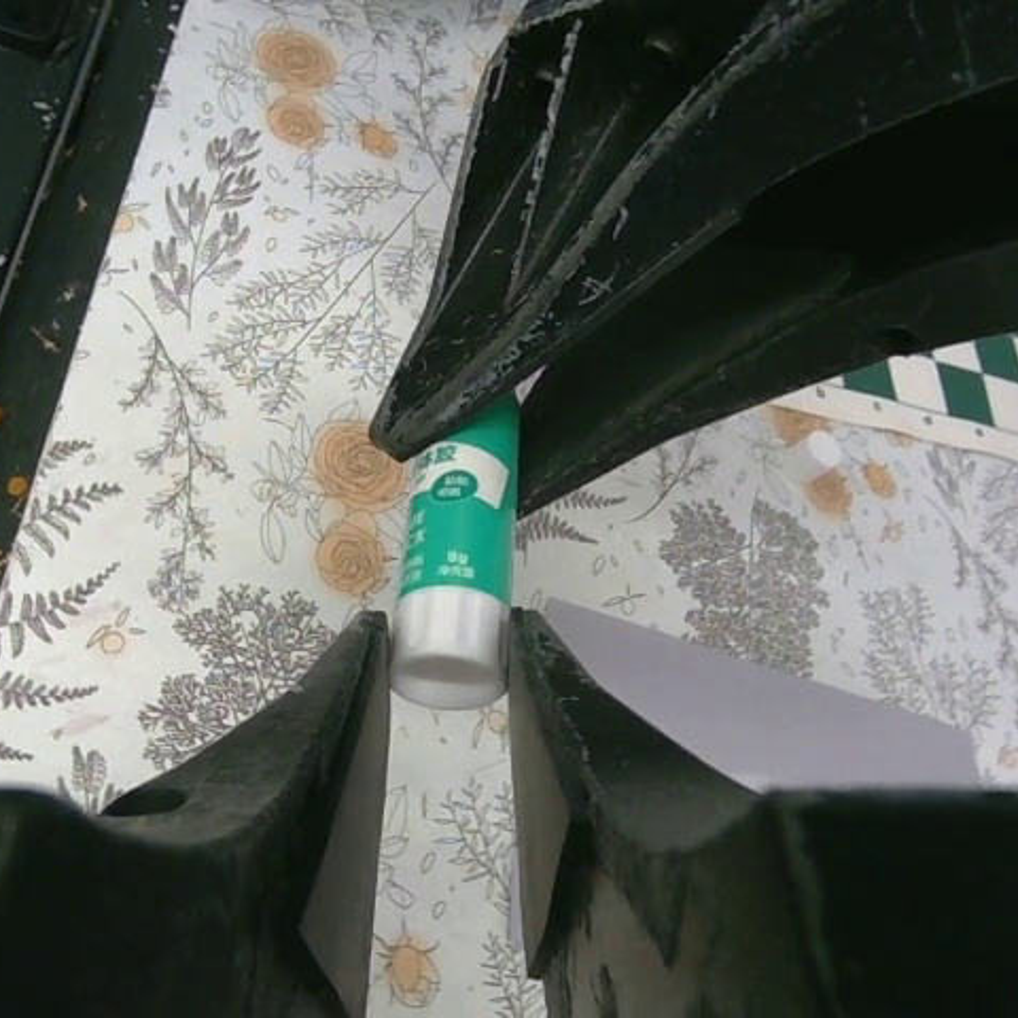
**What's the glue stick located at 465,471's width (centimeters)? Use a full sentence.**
From the image, the width of the glue stick located at 465,471 is estimated at 1.8 centimeters.

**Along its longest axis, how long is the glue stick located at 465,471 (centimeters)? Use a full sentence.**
The length of the glue stick located at 465,471 is about 4.8 centimeters.

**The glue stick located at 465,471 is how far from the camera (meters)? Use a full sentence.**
Along the camera's viewing axis, the glue stick located at 465,471 is 0.159 meters out.

